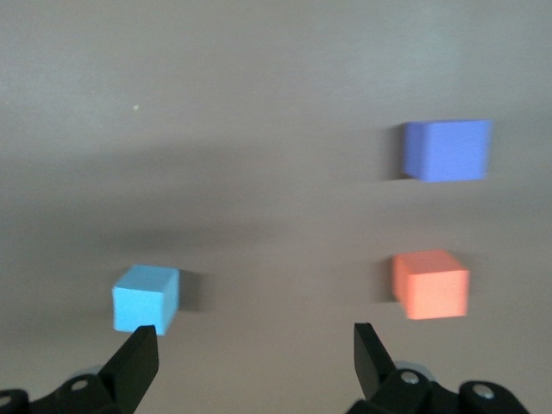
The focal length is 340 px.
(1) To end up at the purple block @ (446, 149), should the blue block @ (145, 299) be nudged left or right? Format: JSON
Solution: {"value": "right"}
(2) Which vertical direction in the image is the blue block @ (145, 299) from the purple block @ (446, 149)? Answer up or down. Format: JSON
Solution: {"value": "down"}
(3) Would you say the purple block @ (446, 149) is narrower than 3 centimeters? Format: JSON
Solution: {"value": false}
